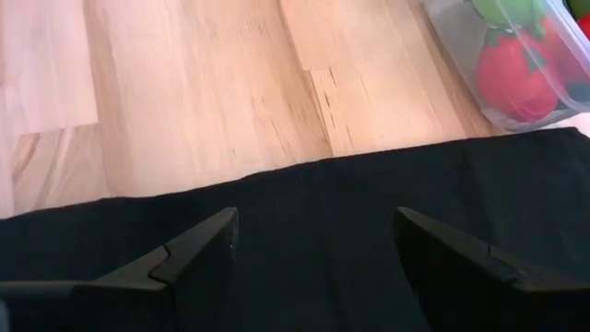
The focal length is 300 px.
<question>How far ahead of your fingertips is the red fruit at 517,91, counting only the way the gripper faces? (in cm) A rough figure will do. Use a full sentence.</question>
<answer>For the fingertips to be even with the red fruit at 517,91, the arm must advance 11 cm.</answer>
<question>In the direction the gripper is pointing, how far off is the light green toy at 496,13? (in cm) A rough figure will do. Use a full sentence.</question>
<answer>Moving straight along its axis, the tool tip reaches the level of the light green toy at 496,13 after 11 cm.</answer>
<question>If we only count the gripper's forward direction, how far is the black cloth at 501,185 from the fingertips? (in cm) A rough figure will do. Use a full sentence.</question>
<answer>Projected onto the approach axis, the distance from the fingertips to the black cloth comes to 10 cm.</answer>
<question>If I want the fingers aimed exactly at the light green toy at 496,13, how do I shift them without going forward? (in cm) A rough figure will do. Use a full sentence.</question>
<answer>The planar move that aligns the end effector with the light green toy at 496,13 is 12 cm to the right and 8 cm up.</answer>
